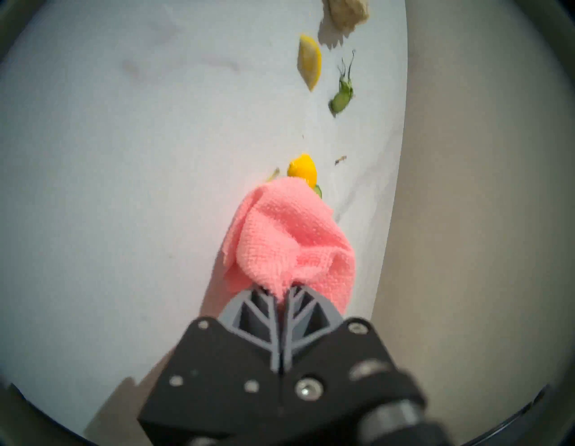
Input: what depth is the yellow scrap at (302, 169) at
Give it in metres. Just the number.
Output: 0.16
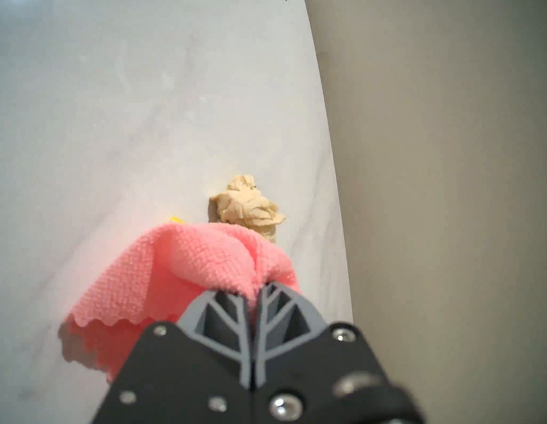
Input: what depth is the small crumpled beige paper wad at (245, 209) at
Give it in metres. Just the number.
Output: 0.19
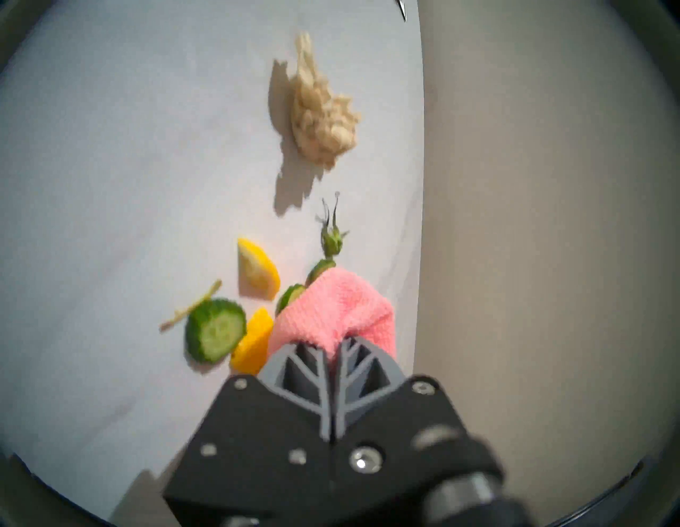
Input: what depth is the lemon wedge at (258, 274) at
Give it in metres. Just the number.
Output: 0.12
